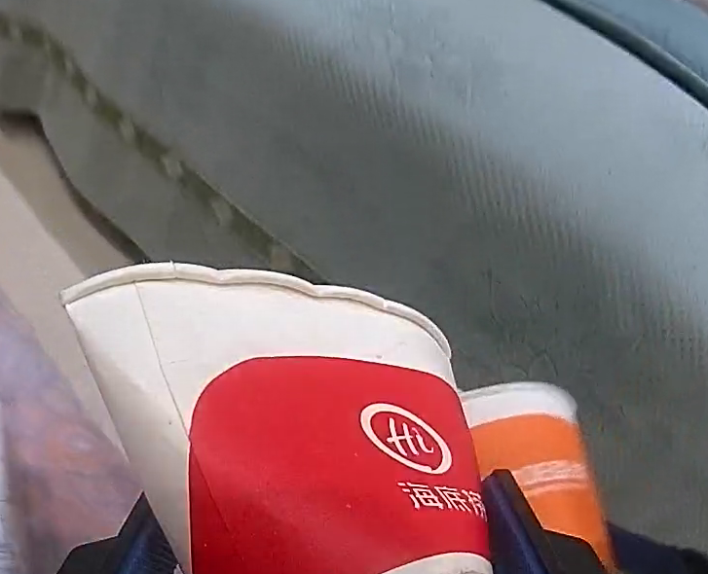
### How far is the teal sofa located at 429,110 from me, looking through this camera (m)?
0.408 meters

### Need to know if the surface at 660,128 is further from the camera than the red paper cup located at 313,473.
yes

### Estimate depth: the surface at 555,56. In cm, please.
50.7 centimeters

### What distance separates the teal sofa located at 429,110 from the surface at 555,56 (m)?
0.190 meters

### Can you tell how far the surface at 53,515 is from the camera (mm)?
144 millimeters

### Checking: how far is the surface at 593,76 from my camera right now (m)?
0.506 meters

